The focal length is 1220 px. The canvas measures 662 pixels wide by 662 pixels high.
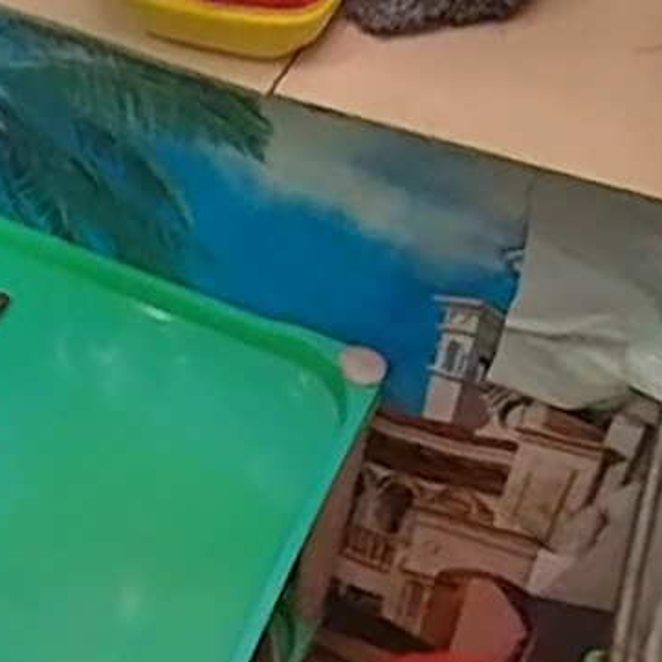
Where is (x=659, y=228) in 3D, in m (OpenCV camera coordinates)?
(0.176, -0.055, 0.665)

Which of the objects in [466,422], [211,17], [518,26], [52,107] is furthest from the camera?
[466,422]

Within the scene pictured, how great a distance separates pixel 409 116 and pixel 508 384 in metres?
0.250

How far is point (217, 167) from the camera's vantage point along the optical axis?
0.734 m

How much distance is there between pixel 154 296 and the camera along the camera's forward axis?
85.2 centimetres

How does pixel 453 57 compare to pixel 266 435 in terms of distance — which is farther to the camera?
pixel 266 435

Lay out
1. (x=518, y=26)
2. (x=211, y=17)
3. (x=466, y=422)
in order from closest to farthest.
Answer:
(x=211, y=17) → (x=518, y=26) → (x=466, y=422)

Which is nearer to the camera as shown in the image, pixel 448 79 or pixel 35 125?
pixel 448 79

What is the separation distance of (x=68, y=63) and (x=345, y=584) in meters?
0.523

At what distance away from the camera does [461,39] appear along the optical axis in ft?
2.147

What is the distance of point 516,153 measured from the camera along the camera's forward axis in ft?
1.957

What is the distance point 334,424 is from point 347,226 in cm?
15.9

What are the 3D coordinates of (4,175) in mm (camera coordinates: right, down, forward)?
(-226, -108, 830)

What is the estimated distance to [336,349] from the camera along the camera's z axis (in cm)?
81.4

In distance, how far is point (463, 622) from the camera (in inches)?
40.65

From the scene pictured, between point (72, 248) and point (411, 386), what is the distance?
0.258m

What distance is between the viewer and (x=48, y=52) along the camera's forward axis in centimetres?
72.4

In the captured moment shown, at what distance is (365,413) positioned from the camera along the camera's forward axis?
82.3 centimetres

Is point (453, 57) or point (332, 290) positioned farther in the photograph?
point (332, 290)

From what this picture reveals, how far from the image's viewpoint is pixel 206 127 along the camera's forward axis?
71.3 cm

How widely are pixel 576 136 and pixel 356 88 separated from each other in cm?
11.2

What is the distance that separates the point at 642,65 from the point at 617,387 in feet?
0.683

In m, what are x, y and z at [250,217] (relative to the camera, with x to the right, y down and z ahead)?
(-0.050, -0.071, 0.755)
